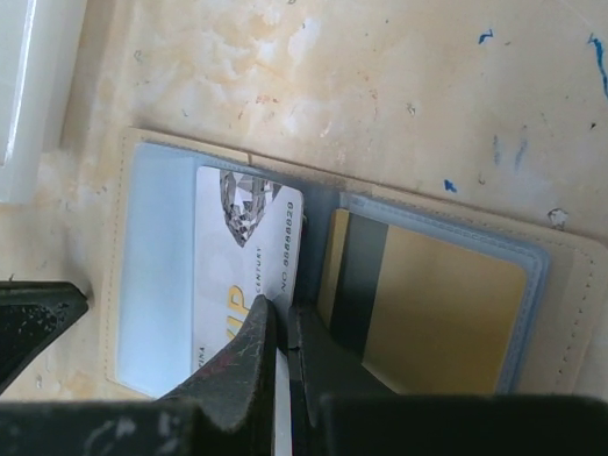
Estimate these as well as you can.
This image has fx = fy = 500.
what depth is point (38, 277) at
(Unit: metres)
0.24 m
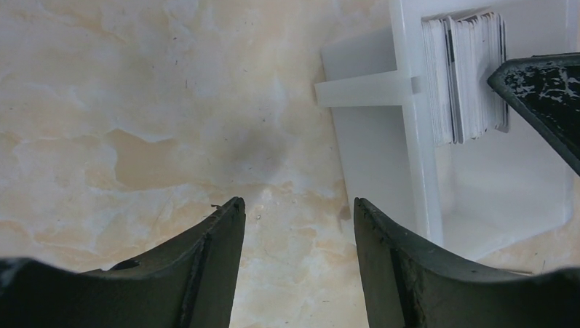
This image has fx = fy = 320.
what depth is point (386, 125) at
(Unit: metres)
0.15 m
